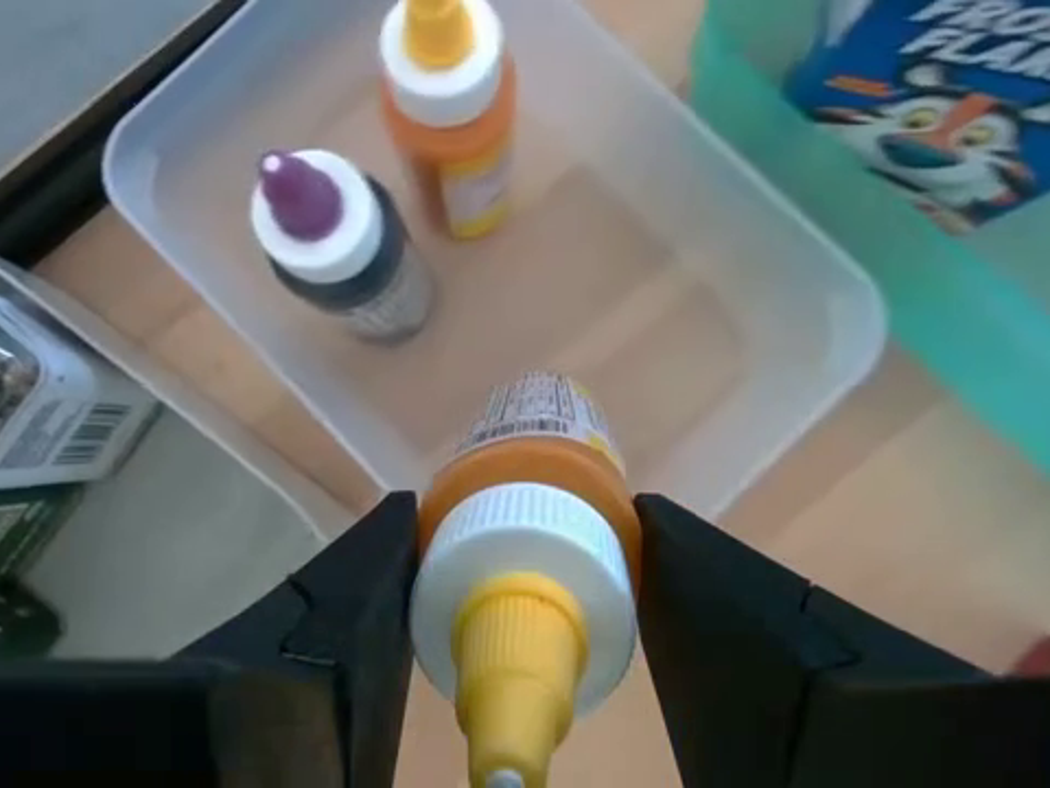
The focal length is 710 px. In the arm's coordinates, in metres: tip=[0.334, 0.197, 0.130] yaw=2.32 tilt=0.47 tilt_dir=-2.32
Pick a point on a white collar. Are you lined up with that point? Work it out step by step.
White collar: pixel (449, 565)
Where the gripper would land: (522, 524)
Offset right in the picture ≈ -0.010 m
Offset up in the picture ≈ -0.003 m
Picture right, in the arm's axes = (cos(yaw), sin(yaw)) = (cos(2.32), sin(2.32)) = (-0.681, 0.732)
Picture up, in the arm's axes = (-sin(yaw), cos(yaw)) = (-0.732, -0.681)
Move = offset right × picture right + offset up × picture up = -0.010 × (-0.681, 0.732) + (-0.003) × (-0.732, -0.681) = (0.009, -0.005) m
New position = tip + move = (0.334, 0.197) + (0.009, -0.005) = (0.343, 0.192) m
Length of the move = √(0.009² + (-0.005)²) = 0.010 m
Lined up (within 0.02 m)? 0.010 < 0.02, so yes
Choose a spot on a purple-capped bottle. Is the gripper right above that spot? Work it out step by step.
Purple-capped bottle: pixel (331, 244)
Where the gripper would land: (522, 524)
Offset right in the picture ≈ -0.039 m
Offset up in the picture ≈ 0.058 m
Picture right, in the arm's axes = (cos(yaw), sin(yaw)) = (cos(2.32), sin(2.32)) = (-0.681, 0.732)
Picture up, in the arm's axes = (-sin(yaw), cos(yaw)) = (-0.732, -0.681)
Move = offset right × picture right + offset up × picture up = -0.039 × (-0.681, 0.732) + 0.058 × (-0.732, -0.681) = (-0.016, -0.068) m
New position = tip + move = (0.334, 0.197) + (-0.016, -0.068) = (0.318, 0.129) m
Length of the move = √((-0.016)² + (-0.068)²) = 0.070 m
Lined up (within 0.02 m)? 0.070 ≥ 0.02, so no
